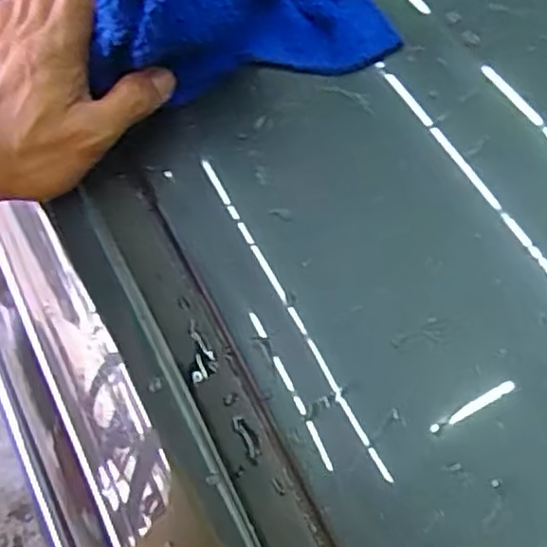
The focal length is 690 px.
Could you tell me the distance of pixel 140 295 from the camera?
0.416m

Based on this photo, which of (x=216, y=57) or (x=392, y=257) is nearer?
(x=392, y=257)

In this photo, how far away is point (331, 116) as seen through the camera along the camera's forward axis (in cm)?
42.9

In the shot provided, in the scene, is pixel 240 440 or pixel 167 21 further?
pixel 167 21

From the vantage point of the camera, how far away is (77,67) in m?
0.429

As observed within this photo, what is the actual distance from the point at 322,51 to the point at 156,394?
0.766ft

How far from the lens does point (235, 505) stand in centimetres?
35.1

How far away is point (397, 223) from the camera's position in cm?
39.3

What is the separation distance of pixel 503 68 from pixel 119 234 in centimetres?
25.4

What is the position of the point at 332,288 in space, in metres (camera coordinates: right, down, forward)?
(0.033, 0.009, 0.387)

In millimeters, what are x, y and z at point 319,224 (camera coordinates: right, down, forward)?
(27, -28, 399)

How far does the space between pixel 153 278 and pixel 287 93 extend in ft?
0.463

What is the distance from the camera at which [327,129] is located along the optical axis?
16.73 inches

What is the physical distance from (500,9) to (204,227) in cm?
23.4

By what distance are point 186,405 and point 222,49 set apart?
21.7 centimetres

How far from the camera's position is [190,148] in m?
0.446

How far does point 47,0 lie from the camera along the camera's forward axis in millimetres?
433

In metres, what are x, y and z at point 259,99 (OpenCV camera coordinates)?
(-0.007, -0.108, 0.441)

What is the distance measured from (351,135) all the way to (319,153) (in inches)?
0.94

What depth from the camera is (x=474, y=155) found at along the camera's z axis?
39.2 cm
